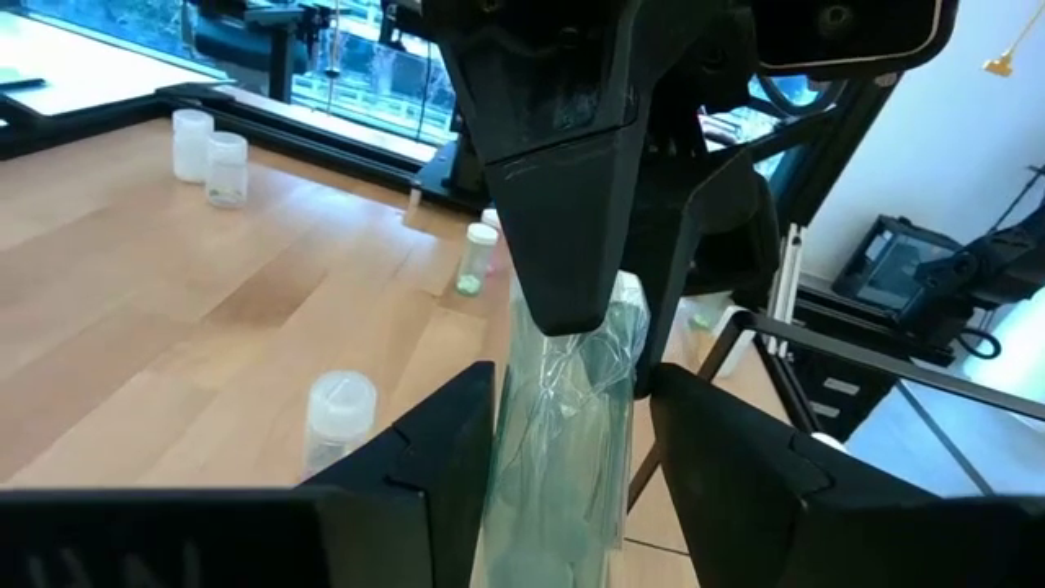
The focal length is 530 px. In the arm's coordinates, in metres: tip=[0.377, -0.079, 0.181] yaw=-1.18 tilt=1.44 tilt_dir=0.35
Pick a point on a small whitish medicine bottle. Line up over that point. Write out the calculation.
Small whitish medicine bottle: at (343, 394)
Where the gripper would land: (576, 391)
Offset right in the image ~ -0.065 m
Offset up in the image ~ 0.120 m
Image right, in the arm's axes = (cos(yaw), sin(yaw)) = (cos(-1.18), sin(-1.18)) = (0.381, -0.925)
Image up, in the arm's axes = (-sin(yaw), cos(yaw)) = (0.925, 0.381)
Move = offset right * image right + offset up * image up = -0.065 * (0.381, -0.925) + 0.120 * (0.925, 0.381) = (0.086, 0.106) m
Target = tip + move = (0.377, -0.079) + (0.086, 0.106) = (0.463, 0.027) m
Length of the move = sqrt(0.086**2 + 0.106**2) = 0.136 m
Lined up to begin with (within 0.02 m)? 0.136 >= 0.02, so no
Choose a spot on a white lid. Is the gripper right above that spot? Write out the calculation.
White lid: at (480, 231)
Where the gripper would land: (576, 391)
Offset right in the image ~ -0.019 m
Offset up in the image ~ 0.354 m
Image right, in the arm's axes = (cos(yaw), sin(yaw)) = (cos(-1.18), sin(-1.18)) = (0.381, -0.925)
Image up, in the arm's axes = (-sin(yaw), cos(yaw)) = (0.925, 0.381)
Move = offset right * image right + offset up * image up = -0.019 * (0.381, -0.925) + 0.354 * (0.925, 0.381) = (0.320, 0.152) m
Target = tip + move = (0.377, -0.079) + (0.320, 0.152) = (0.697, 0.073) m
Length of the move = sqrt(0.320**2 + 0.152**2) = 0.354 m
Lined up (within 0.02 m)? 0.354 >= 0.02, so no
